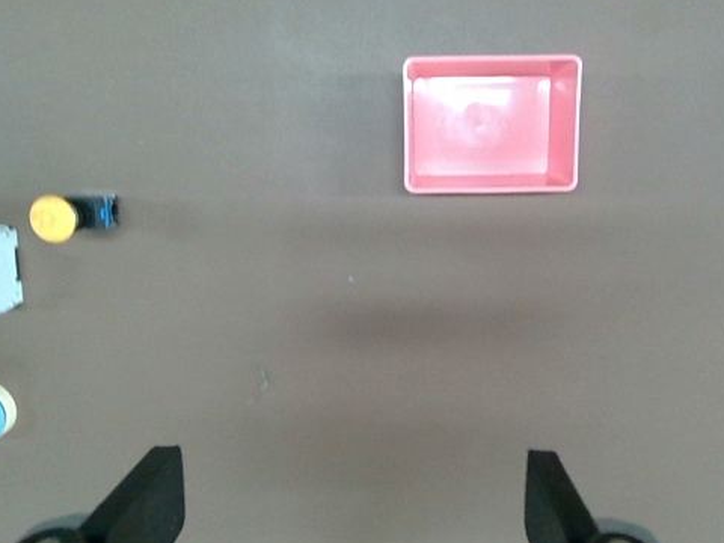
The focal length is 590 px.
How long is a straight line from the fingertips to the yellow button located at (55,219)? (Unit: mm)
roughly 435 millimetres
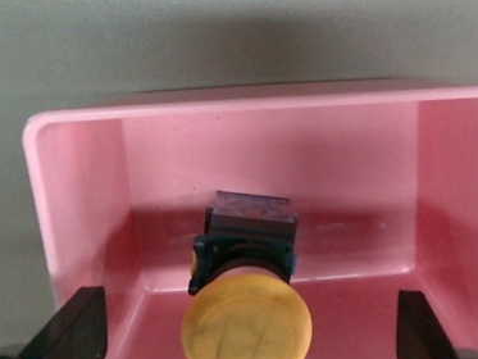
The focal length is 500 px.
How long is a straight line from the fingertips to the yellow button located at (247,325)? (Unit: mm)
roughly 20 millimetres
